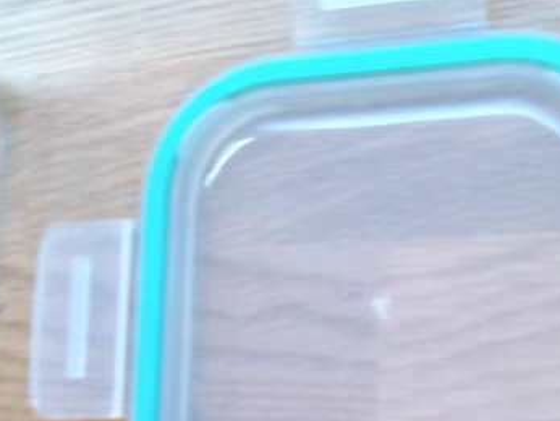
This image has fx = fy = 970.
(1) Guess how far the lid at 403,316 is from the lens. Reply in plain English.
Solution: It's roughly 231 mm from the lens.
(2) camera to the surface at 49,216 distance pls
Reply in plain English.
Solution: Estimated at 272 mm.
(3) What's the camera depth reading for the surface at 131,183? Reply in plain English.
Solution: Its depth is about 264 mm.
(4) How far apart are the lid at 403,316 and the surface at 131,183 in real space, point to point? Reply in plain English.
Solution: Just about 83 mm.
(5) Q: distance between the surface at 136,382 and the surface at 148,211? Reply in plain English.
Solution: They're about 43 mm apart.
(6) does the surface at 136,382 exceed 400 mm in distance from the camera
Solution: No
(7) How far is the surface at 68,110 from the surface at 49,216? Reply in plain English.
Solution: Just about 30 mm.
